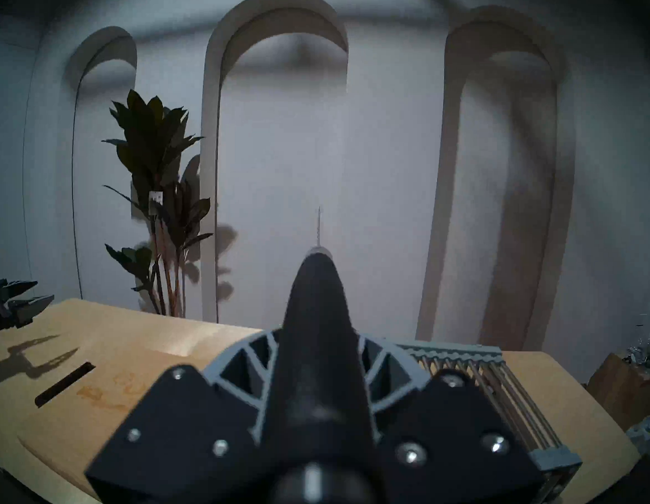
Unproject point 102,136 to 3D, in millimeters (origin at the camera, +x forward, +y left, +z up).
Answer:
(1677, 1616, 846)

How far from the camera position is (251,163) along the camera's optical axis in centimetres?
163.3

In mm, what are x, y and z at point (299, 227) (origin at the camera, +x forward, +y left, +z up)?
(1672, 157, 152)

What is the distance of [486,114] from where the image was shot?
145.3cm

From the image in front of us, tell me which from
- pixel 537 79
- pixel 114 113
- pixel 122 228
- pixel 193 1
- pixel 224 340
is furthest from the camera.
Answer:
pixel 122 228

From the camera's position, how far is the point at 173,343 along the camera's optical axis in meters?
0.499

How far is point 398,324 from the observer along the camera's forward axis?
1538mm

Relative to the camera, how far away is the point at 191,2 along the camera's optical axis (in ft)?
4.223

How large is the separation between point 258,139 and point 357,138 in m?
0.630

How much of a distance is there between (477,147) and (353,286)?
108.2 cm

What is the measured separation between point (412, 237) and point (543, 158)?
3.194ft

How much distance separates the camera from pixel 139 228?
1586mm

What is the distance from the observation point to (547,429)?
230 millimetres

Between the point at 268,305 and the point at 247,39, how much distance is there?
171.1 cm

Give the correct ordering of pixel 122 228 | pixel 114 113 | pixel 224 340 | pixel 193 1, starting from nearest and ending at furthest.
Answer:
pixel 224 340 < pixel 114 113 < pixel 193 1 < pixel 122 228

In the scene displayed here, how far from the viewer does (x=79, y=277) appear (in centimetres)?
192.8

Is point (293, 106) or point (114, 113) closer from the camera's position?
point (114, 113)

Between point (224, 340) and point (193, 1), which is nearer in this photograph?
point (224, 340)

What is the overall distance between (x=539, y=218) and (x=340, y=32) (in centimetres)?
163.2

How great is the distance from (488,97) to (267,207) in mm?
1475

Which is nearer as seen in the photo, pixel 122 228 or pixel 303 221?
pixel 303 221

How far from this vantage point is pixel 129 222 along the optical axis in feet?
5.355

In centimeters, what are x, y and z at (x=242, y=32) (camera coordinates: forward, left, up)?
(148.5, 50.9, 137.3)
